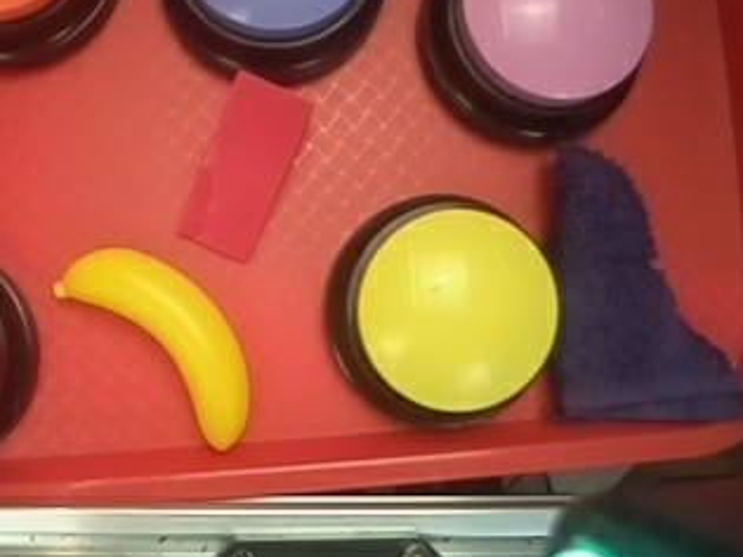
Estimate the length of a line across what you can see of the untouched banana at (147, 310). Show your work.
Real span ≈ 8.3 cm
Endpoints: (87, 252), (249, 410)
Span in the image = √((249 − 87)² + (410 − 252)²) = 226 px
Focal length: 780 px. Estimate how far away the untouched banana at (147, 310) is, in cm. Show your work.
Depth = focal length × real span ÷ span in the image = 780 × 8.3 ÷ 226 = 28.6 cm
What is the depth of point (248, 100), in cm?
27.6
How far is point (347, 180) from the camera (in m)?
0.301
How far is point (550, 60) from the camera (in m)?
0.267
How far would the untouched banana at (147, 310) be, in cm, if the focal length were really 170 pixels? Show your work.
Depth = focal length × real span ÷ span in the image = 170 × 8.3 ÷ 226 = 6.2 cm
